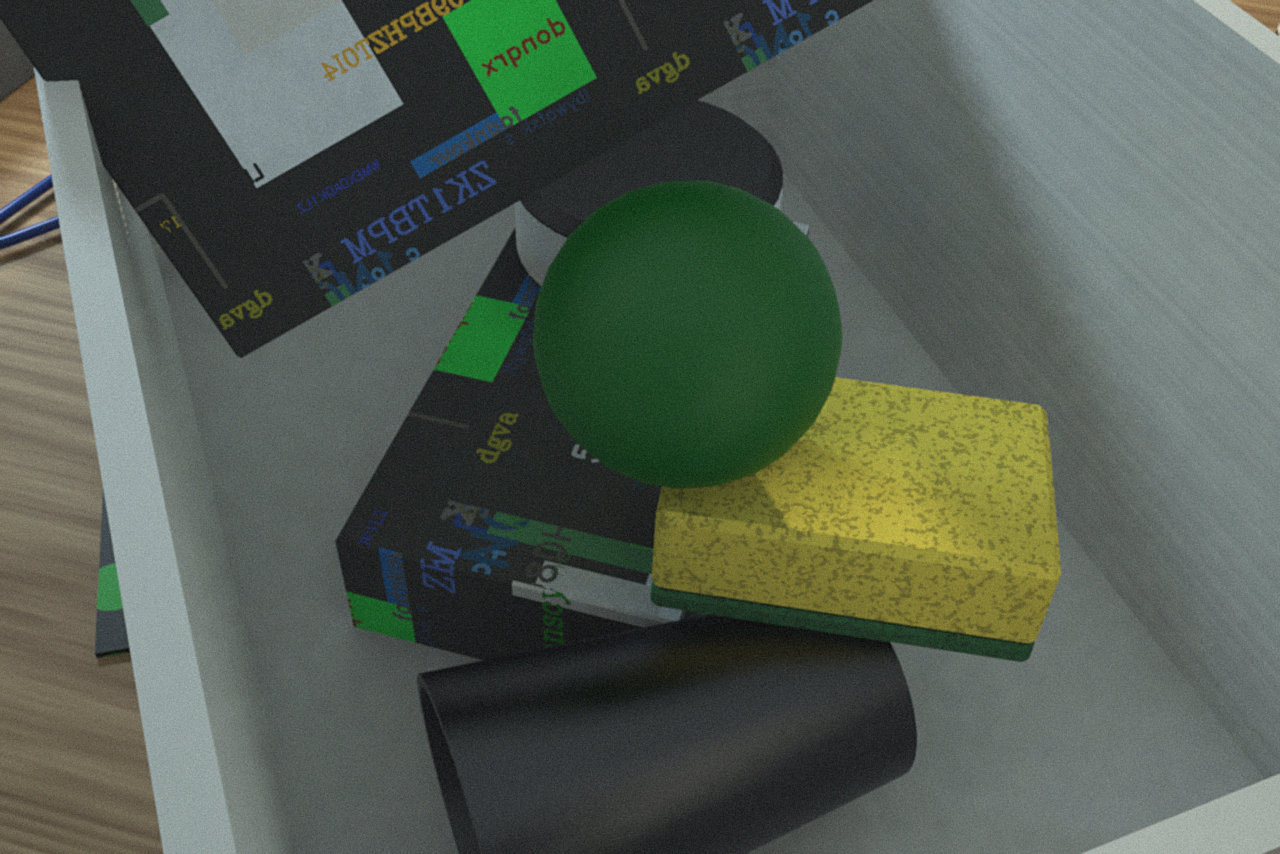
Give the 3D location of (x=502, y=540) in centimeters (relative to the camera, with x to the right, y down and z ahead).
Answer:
(-3.7, 3.0, 35.7)

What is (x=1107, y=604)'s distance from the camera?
39.8 centimetres

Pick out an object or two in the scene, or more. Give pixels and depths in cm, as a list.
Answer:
- ball (687, 334): 25.9 cm
- sponge (880, 526): 29.9 cm

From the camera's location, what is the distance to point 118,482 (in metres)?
0.201

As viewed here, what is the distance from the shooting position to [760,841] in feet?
1.012

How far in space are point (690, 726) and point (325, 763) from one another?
114 mm

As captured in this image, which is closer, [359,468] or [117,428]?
[117,428]

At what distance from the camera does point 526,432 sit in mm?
385

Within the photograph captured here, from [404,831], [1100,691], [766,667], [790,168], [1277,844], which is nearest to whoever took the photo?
[1277,844]

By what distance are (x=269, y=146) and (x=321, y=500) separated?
0.515 ft

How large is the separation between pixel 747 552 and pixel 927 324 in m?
0.193

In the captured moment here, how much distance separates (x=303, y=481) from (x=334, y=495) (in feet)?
0.039

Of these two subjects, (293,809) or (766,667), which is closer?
(766,667)

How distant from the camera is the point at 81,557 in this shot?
407 mm

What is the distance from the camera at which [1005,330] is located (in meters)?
0.422

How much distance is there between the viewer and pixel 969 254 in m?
0.430

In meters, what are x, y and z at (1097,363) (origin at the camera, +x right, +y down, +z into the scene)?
(0.130, -0.018, 0.382)

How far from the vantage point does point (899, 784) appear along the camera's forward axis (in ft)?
1.165
